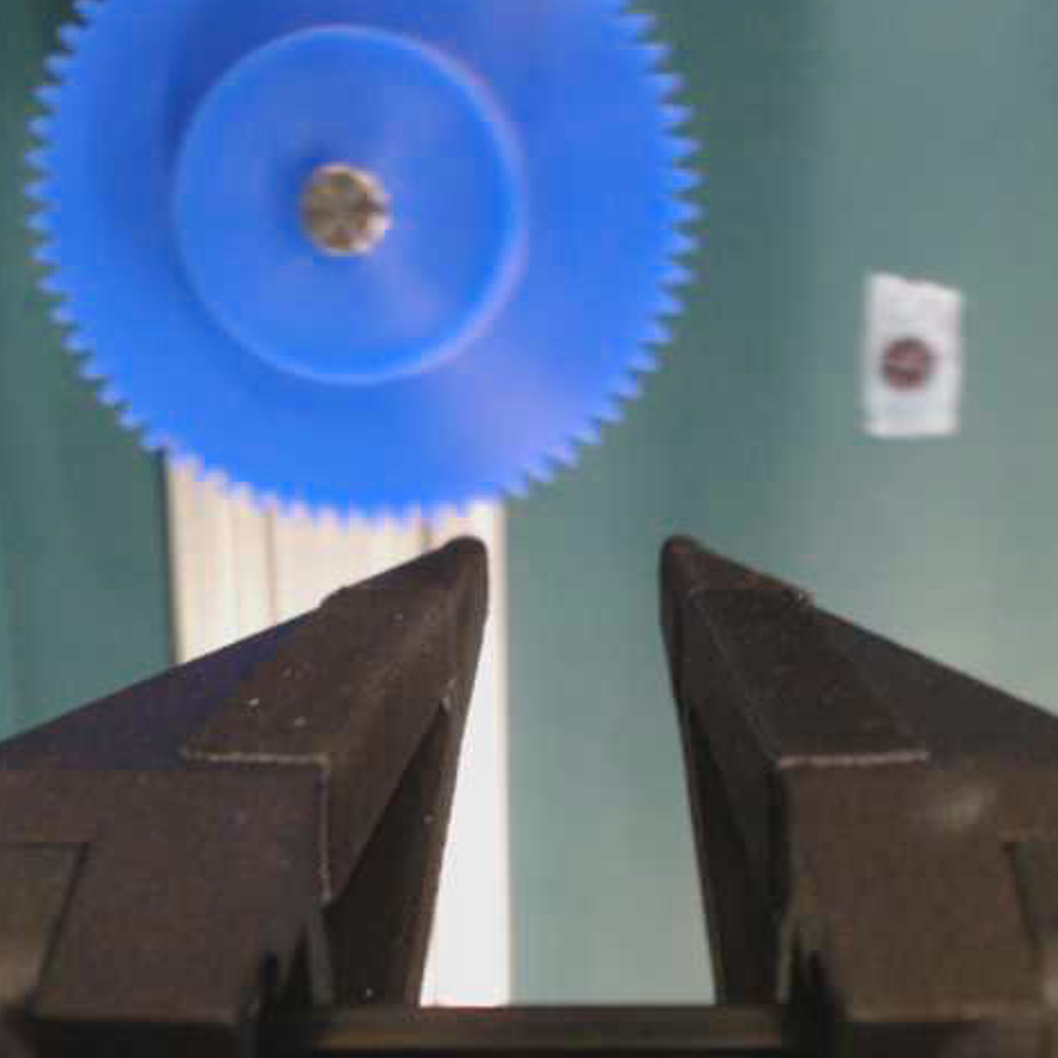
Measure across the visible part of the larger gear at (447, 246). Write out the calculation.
Real size ~ 10.0 cm
Edge pixels: (41, 246), (689, 246)
Size in pixels = 689 - 41 = 648 px
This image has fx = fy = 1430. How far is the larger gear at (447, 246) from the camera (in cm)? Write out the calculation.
Depth = focal length * real size / size in pixels = 1430 * 10.0 / 648 = 22.1 cm
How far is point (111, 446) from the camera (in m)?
0.288
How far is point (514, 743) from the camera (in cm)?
29.5
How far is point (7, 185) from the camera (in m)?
0.282
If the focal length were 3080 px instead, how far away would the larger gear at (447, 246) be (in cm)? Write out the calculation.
Depth = focal length * real size / size in pixels = 3080 * 10.0 / 648 = 47.5 cm
